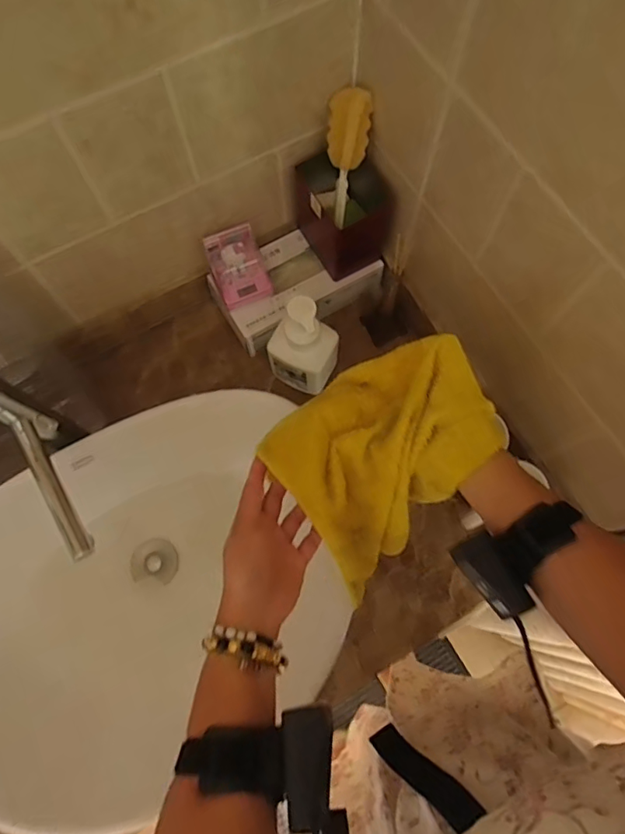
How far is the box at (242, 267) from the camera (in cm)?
71.4
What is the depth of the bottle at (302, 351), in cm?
68.7
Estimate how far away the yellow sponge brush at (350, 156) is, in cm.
64.3
